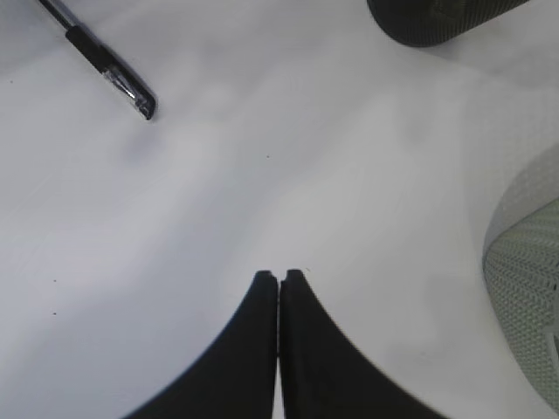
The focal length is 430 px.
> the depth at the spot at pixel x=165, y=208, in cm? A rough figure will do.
28
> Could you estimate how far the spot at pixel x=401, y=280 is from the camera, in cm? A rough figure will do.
31
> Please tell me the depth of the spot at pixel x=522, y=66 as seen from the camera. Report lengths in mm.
311
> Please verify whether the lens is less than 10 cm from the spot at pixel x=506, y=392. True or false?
false
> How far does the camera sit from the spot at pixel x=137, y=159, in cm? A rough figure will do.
28
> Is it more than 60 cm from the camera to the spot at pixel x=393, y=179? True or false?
false
